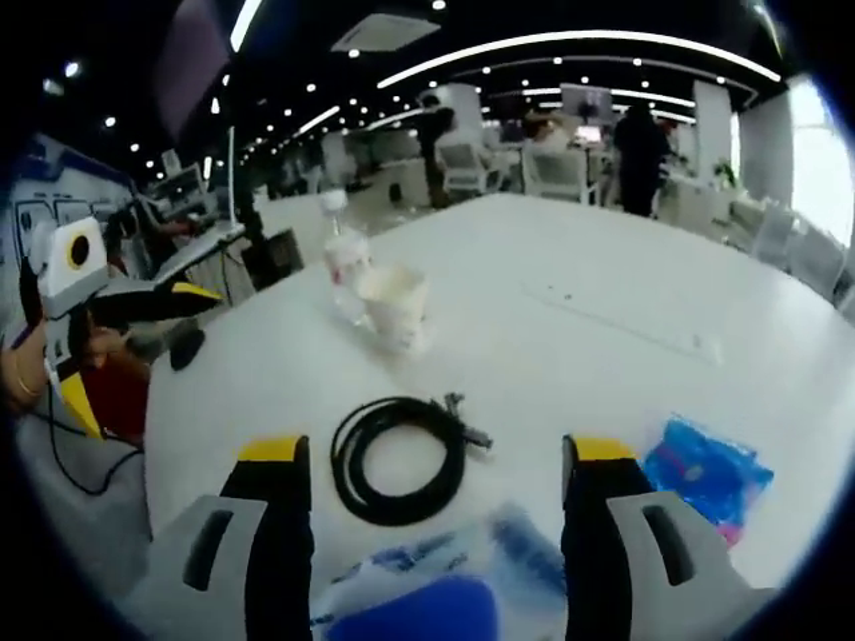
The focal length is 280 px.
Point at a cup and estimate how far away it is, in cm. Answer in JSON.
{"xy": [396, 307], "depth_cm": 27.0}
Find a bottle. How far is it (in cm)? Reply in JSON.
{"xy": [345, 247], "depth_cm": 31.6}
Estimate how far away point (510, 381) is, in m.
0.259
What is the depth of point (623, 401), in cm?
21.0
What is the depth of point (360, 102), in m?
3.650
